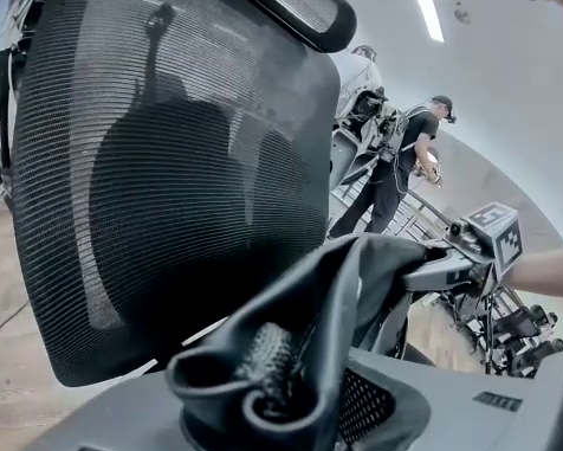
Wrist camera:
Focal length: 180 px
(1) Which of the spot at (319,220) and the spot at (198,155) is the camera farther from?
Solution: spot at (319,220)
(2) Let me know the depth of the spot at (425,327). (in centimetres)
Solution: 124
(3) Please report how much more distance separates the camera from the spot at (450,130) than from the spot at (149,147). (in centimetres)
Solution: 198
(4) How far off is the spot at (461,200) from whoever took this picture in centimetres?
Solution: 239
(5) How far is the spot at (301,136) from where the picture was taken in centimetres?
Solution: 27
